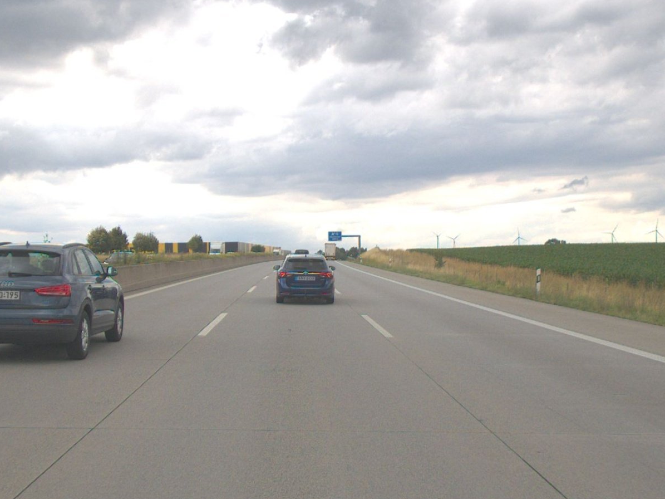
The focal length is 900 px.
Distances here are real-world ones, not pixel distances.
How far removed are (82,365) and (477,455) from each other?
6616 millimetres

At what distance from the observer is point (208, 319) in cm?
1989

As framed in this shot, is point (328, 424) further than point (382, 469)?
Yes

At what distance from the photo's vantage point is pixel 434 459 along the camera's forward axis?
670 cm

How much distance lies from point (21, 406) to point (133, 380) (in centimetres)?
197

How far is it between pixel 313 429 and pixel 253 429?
529 mm

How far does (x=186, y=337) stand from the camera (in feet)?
52.5

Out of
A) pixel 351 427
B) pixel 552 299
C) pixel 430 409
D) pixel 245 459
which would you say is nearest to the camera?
pixel 245 459

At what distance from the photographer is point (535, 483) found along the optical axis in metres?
6.12

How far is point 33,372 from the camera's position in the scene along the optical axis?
10.2 meters

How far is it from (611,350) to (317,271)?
11.4 m

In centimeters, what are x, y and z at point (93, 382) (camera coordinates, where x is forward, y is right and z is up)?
(1035, -277, -148)

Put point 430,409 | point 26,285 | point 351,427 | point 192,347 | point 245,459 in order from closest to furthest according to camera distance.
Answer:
point 245,459, point 351,427, point 430,409, point 26,285, point 192,347

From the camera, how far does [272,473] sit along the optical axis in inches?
244

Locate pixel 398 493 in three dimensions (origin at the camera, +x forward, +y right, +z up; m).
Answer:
(5.83, 0.43, -1.51)

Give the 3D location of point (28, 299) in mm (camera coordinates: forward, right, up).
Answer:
(9982, -3411, -529)

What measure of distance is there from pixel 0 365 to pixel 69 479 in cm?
644

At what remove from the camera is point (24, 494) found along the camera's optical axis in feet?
18.2

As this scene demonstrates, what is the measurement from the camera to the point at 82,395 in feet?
31.0

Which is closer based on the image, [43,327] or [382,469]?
[382,469]

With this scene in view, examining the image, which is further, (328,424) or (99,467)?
(328,424)

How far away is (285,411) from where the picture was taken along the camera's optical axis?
28.7 feet

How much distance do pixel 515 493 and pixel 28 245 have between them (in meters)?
6.90
